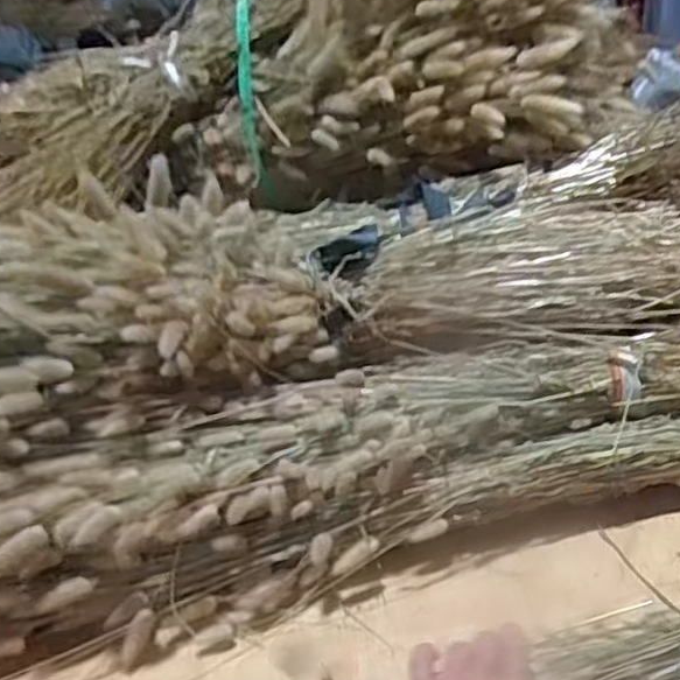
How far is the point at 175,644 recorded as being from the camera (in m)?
0.623

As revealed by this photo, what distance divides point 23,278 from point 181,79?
445 millimetres

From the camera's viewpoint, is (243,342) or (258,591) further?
(243,342)

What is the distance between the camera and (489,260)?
696mm

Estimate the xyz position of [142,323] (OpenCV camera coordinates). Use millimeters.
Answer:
(-148, -3, 663)

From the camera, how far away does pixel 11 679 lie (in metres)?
0.620

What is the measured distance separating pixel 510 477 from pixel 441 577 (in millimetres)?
105

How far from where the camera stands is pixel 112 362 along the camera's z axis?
677mm

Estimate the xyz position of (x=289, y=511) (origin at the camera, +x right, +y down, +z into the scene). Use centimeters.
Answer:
(-4.0, 14.1, 61.4)

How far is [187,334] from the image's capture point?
0.653 meters

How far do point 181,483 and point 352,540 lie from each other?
140mm

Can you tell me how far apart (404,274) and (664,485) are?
0.304 meters

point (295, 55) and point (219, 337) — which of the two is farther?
point (295, 55)

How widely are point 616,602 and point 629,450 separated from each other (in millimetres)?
136

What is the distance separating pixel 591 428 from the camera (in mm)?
637

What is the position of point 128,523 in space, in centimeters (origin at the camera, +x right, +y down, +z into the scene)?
(-15.8, 14.5, 60.3)

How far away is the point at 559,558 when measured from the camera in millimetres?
597

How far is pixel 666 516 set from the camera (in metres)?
0.606

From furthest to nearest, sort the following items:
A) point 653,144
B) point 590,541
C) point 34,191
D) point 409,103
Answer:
1. point 34,191
2. point 409,103
3. point 653,144
4. point 590,541

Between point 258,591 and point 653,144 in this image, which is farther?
point 653,144

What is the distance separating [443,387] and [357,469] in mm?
107

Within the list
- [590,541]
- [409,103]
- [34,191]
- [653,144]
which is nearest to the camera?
[590,541]

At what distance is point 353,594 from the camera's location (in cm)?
61.7
